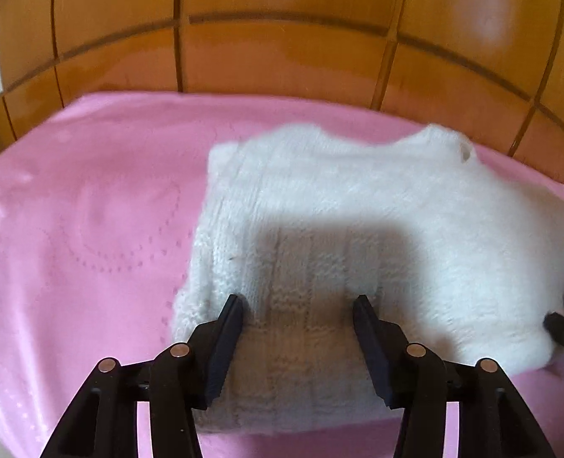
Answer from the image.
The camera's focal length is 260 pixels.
The range offset of the wooden panelling near [281, 25] beyond pixel [360, 384] is 0.25 metres.
The pink blanket near [81, 230] appears at a camera distance of 0.17 metres.
Out of pixel [266, 346] and pixel [249, 17], closest to the camera is pixel [266, 346].
Pixel [337, 112] lies at roughly 0.39 metres from the camera.
From the viewpoint of this photo, pixel [163, 161] is 0.24 metres away.
